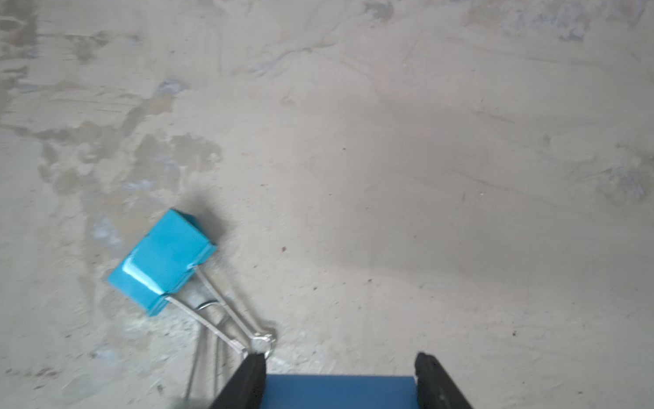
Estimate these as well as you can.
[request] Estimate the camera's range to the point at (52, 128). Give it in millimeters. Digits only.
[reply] 222
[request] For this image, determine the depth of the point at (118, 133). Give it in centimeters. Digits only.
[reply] 22
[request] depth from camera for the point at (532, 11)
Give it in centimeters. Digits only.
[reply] 21
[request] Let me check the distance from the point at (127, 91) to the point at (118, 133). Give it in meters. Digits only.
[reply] 0.03
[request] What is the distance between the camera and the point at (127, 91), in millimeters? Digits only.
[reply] 222
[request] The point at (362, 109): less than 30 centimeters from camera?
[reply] yes
